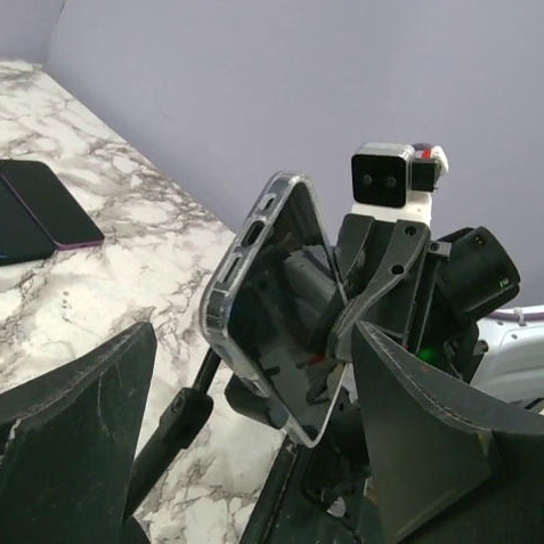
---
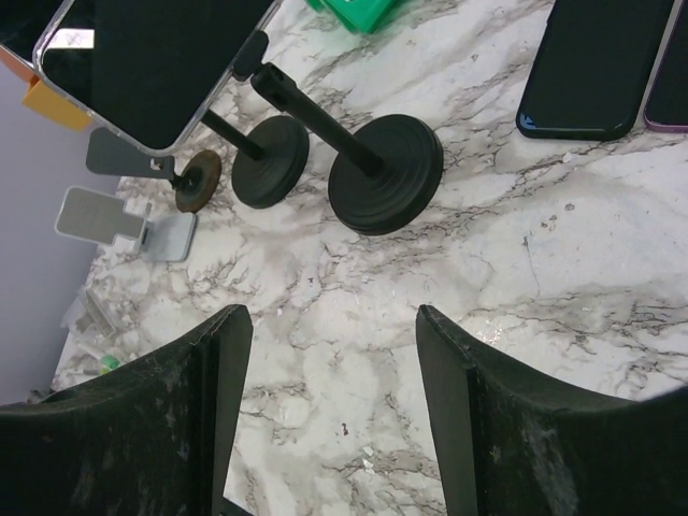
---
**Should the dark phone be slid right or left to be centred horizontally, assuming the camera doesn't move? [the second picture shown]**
Left.

